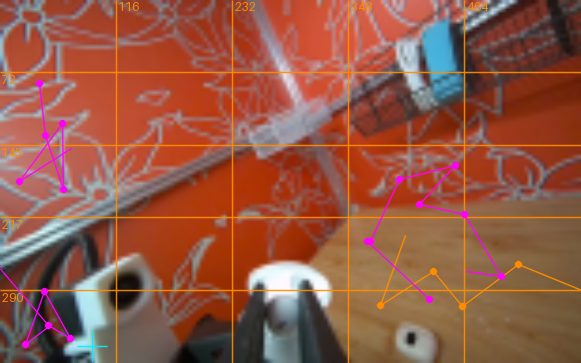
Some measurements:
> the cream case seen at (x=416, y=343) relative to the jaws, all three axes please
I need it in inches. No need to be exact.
right 8 in / down 10 in / forward 4 in
